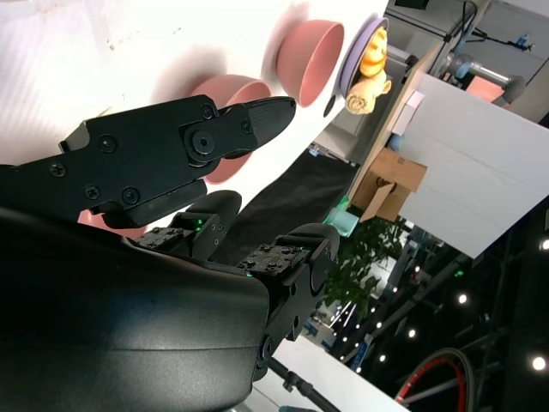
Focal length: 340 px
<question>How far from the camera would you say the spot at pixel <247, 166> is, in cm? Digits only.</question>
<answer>57.9</answer>
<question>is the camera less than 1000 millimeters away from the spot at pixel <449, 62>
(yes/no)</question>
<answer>No</answer>
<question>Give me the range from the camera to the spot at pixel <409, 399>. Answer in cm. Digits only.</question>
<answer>476.5</answer>
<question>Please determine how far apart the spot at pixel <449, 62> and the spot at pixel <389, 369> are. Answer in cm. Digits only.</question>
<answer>502.7</answer>
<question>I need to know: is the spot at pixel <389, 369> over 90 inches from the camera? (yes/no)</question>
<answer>Yes</answer>
